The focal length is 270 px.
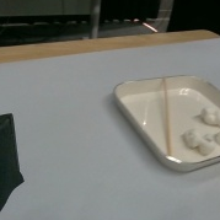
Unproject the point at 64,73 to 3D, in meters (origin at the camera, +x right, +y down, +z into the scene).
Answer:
(-0.064, -0.053, 0.387)

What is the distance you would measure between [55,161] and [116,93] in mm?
114

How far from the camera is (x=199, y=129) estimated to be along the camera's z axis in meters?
0.313

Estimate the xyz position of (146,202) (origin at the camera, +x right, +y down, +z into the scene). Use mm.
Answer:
(32, 78, 224)

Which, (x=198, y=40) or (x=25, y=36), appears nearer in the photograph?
(x=198, y=40)

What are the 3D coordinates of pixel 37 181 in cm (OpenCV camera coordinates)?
(-6.1, 6.1, 22.9)

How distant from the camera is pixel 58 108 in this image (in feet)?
1.038

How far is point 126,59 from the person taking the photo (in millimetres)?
449

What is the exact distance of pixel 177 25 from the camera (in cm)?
143.6

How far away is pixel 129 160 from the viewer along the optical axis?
262mm

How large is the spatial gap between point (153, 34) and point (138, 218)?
49.4 centimetres

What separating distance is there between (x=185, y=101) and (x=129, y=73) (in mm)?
99

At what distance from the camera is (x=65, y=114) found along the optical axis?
30.8 centimetres

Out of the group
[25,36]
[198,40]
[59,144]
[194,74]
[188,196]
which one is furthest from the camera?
[25,36]

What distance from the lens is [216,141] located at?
0.298 meters

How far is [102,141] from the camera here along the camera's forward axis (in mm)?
278

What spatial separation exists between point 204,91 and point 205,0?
0.982m

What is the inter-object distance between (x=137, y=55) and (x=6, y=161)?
16.07 inches

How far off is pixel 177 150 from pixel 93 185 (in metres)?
0.099

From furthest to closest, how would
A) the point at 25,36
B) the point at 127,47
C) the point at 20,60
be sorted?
the point at 25,36, the point at 127,47, the point at 20,60

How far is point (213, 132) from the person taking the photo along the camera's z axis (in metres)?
0.313

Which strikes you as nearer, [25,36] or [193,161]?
[193,161]

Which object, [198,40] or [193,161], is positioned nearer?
[193,161]
